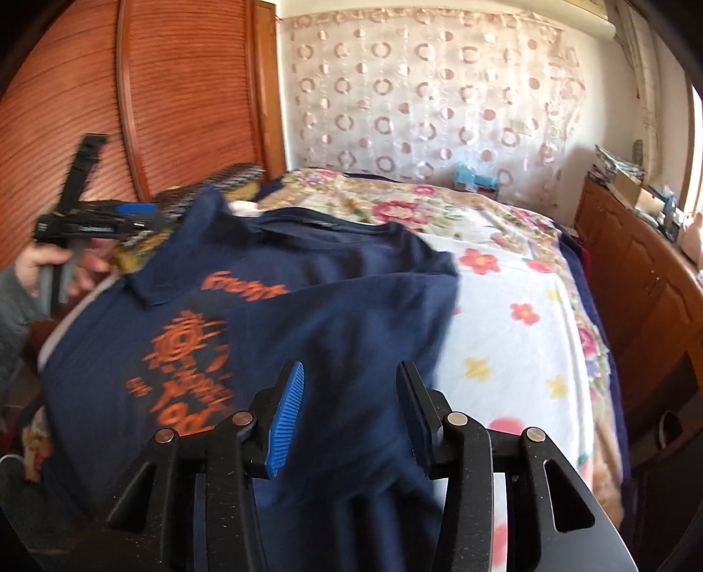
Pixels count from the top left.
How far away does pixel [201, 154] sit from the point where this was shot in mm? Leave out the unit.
904
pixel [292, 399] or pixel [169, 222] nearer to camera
pixel [292, 399]
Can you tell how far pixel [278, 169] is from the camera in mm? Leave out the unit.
2096
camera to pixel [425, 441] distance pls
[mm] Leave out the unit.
70
